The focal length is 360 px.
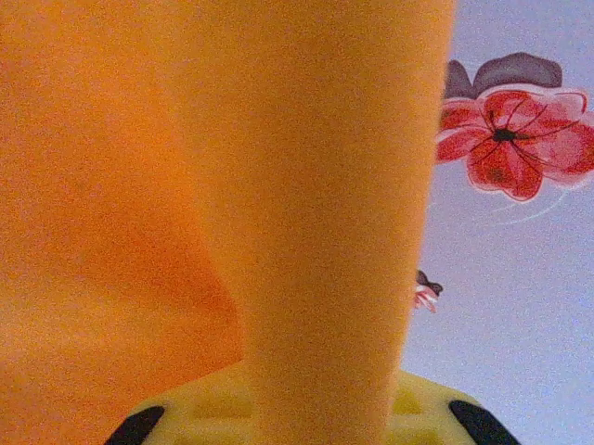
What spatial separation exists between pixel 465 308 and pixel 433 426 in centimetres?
24.3

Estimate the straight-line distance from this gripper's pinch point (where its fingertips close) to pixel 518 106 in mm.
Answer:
215

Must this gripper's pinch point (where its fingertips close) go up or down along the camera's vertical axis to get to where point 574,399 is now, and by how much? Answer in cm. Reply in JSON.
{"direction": "down", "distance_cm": 7.8}

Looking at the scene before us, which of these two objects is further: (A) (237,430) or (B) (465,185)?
(B) (465,185)

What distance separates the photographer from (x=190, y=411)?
6.3 centimetres

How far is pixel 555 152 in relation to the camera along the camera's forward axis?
213mm

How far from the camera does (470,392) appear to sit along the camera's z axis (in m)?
0.286

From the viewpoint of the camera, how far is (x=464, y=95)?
0.243 m

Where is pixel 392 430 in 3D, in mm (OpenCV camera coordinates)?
(15, 34, 58)

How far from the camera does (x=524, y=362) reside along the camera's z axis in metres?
0.251

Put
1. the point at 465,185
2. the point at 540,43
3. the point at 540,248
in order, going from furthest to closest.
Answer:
1. the point at 465,185
2. the point at 540,248
3. the point at 540,43

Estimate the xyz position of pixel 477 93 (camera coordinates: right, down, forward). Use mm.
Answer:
(117, -86, 237)

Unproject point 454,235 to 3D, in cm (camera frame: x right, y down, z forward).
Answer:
(11.5, 1.0, 26.8)

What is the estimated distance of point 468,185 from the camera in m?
0.253

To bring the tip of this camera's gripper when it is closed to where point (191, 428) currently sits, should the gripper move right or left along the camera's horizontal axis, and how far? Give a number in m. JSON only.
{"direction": "left", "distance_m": 0.019}

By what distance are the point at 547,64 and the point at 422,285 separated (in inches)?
6.83

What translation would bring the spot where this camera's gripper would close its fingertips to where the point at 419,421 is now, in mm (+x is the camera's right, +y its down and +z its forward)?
(18, -4, -34)

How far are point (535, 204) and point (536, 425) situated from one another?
16.0 centimetres

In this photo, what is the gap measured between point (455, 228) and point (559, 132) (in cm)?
8.9

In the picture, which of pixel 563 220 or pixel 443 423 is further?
pixel 563 220

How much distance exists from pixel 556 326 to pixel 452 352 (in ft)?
0.266

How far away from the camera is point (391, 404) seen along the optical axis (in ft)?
0.232

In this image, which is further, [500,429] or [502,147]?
[502,147]

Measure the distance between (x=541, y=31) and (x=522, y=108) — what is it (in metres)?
0.043

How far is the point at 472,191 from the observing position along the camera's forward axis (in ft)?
0.826

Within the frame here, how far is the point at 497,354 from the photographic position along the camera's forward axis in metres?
0.264

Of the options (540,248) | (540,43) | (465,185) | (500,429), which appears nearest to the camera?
(500,429)
